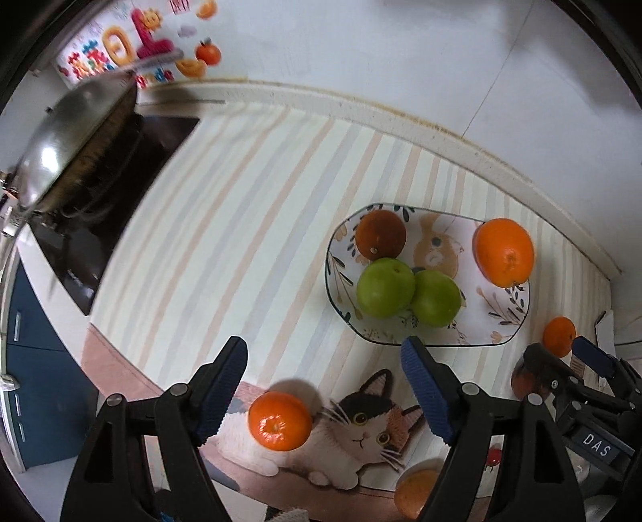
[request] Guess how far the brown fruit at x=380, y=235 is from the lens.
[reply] The brown fruit at x=380, y=235 appears at a camera distance of 225 millimeters.
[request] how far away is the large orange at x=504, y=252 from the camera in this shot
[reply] The camera is separated from the large orange at x=504, y=252 by 209 millimeters.
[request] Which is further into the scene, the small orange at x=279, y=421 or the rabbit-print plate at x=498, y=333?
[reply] As for the small orange at x=279, y=421 and the rabbit-print plate at x=498, y=333, the farther away is the rabbit-print plate.
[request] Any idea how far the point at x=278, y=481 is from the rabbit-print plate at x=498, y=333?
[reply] The distance from the point at x=278, y=481 to the rabbit-print plate at x=498, y=333 is 317 millimeters.
